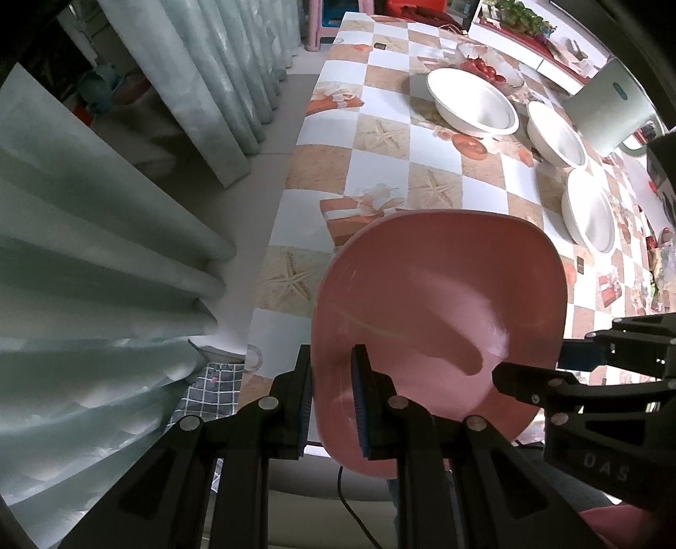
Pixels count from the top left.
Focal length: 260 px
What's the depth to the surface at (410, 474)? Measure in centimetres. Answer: Approximately 4.9 centimetres
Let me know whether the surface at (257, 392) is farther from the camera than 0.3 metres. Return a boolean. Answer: False
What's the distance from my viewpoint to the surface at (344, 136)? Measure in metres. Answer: Approximately 0.252 metres
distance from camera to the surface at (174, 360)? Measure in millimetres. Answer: Approximately 571 millimetres
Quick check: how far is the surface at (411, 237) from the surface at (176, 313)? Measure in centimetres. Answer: Approximately 67.3 centimetres
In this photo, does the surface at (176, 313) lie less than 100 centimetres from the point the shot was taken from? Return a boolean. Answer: True
